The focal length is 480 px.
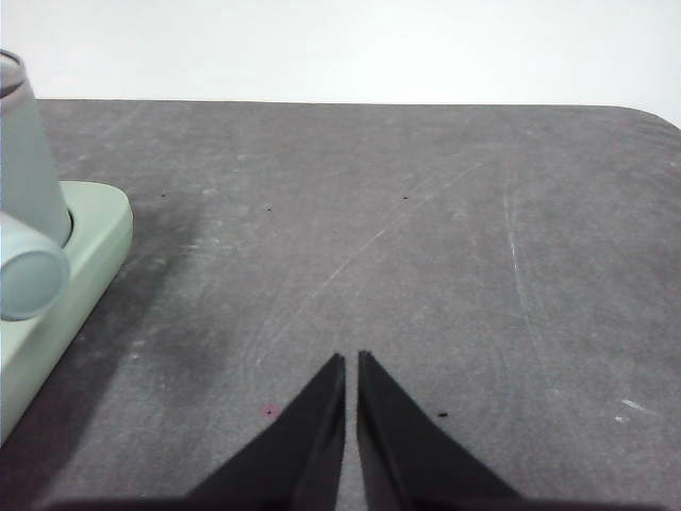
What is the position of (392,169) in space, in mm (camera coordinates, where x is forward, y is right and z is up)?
(501, 45, 88)

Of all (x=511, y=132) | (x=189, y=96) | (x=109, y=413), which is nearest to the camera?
(x=109, y=413)

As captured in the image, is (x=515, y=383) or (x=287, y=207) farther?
(x=287, y=207)

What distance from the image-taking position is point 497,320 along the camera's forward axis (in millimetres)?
310

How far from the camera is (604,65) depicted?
2.138 feet

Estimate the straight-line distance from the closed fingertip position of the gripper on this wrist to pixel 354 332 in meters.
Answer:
0.177

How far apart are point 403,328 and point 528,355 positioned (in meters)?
0.075

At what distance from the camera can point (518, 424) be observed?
0.246m

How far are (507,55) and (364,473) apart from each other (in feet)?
2.155

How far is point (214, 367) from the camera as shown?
0.273 meters

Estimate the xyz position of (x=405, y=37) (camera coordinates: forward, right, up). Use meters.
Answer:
(0.637, 0.075, 0.286)

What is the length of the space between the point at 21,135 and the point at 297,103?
47.8 centimetres

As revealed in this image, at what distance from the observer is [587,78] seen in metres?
0.661

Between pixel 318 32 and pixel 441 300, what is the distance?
0.459 metres

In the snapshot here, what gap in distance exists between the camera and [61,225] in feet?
0.889

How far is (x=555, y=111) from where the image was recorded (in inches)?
26.30

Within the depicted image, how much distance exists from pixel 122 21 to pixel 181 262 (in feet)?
1.460

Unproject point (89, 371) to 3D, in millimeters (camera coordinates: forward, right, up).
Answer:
(269, -144, -65)

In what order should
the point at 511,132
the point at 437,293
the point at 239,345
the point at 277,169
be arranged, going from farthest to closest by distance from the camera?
the point at 511,132, the point at 277,169, the point at 437,293, the point at 239,345

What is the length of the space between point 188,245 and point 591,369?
29.1cm

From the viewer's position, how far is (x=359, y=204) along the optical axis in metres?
0.435

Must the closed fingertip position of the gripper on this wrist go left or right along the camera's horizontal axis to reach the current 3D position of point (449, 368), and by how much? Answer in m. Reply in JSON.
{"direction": "right", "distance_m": 0.057}

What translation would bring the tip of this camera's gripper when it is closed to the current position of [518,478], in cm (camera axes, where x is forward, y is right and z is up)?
(9.9, 7.7, -7.4)

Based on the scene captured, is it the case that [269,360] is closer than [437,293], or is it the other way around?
[269,360]

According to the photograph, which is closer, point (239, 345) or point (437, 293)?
point (239, 345)

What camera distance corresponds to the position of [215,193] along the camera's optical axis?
449mm

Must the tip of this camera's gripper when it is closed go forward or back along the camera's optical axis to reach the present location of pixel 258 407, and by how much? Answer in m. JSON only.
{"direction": "forward", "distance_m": 0.128}
